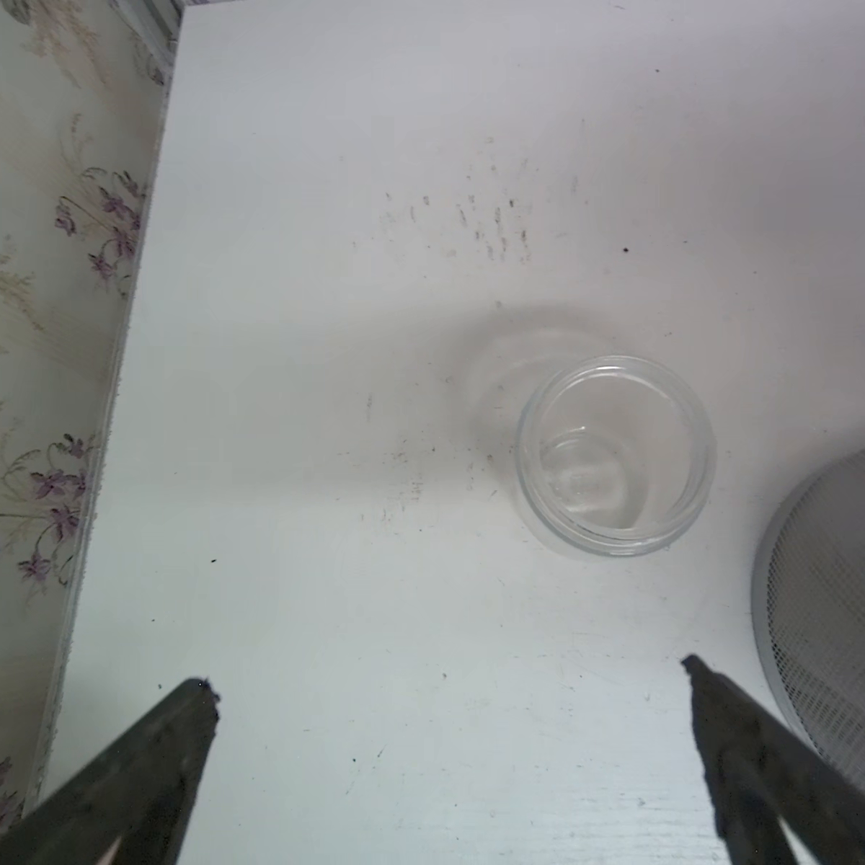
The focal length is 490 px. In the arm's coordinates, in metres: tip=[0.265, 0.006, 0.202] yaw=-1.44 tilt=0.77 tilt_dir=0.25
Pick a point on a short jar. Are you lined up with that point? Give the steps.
Short jar: pixel (615, 458)
Where the gripper would land if lowered straight down: (498, 624)
Error right in the picture ≈ 0.076 m
Error up in the picture ≈ 0.090 m
Picture right, in the arm's axes = (cos(yaw), sin(yaw)) = (cos(-1.44), sin(-1.44)) = (0.130, -0.991)
Picture up, in the arm's axes = (-sin(yaw), cos(yaw)) = (0.991, 0.130)
Move = error right · picture right + error up · picture up = 0.076 · (0.130, -0.991) + 0.090 · (0.991, 0.130) = (0.099, -0.064) m
New position = tip + move = (0.265, 0.006) + (0.099, -0.064) = (0.364, -0.058) m
Distance to move = √(0.099² + (-0.064)²) = 0.118 m
Lined up (within 0.02 m)? 0.118 ≥ 0.02, so no
